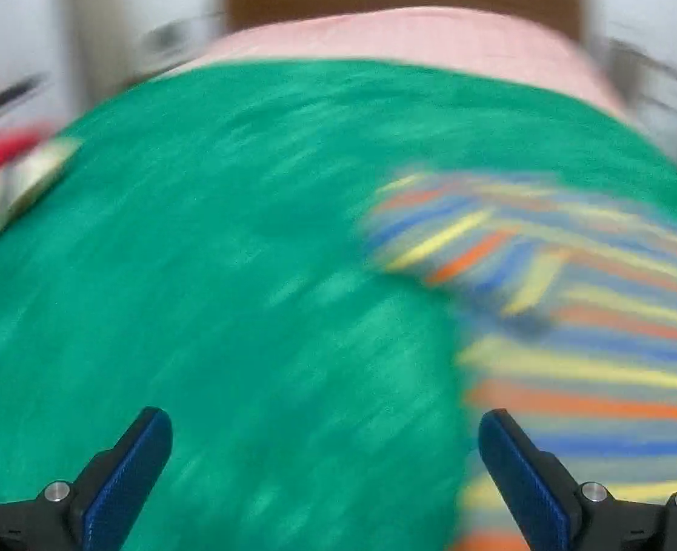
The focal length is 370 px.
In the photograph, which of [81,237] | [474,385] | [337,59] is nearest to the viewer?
[474,385]

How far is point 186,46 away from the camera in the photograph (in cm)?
169.1

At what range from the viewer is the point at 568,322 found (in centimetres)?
22.0

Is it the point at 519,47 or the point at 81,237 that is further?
the point at 519,47

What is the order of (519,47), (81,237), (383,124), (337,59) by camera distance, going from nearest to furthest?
(81,237), (383,124), (337,59), (519,47)

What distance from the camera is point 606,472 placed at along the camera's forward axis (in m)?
0.14

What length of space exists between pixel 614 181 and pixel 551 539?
1.807 ft

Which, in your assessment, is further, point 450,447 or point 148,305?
point 148,305

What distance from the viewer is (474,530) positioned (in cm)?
13.4

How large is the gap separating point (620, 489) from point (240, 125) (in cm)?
56.6

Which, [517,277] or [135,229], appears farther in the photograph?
[135,229]

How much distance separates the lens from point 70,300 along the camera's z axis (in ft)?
0.78

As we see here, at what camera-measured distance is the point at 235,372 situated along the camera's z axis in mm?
197

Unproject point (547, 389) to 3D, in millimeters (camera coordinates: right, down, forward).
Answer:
(121, 63, 184)

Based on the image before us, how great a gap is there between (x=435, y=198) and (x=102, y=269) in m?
0.30

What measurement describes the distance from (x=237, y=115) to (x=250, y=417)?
0.49 meters

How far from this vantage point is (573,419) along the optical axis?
169 millimetres

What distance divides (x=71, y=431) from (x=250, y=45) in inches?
59.72

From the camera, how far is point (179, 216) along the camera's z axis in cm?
31.7

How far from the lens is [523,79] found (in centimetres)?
103.0

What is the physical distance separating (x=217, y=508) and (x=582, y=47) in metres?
2.06

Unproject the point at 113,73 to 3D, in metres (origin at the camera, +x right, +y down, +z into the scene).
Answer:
(-1.233, -1.161, 1.592)

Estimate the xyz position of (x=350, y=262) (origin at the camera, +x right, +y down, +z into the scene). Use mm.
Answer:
(9, -9, 269)
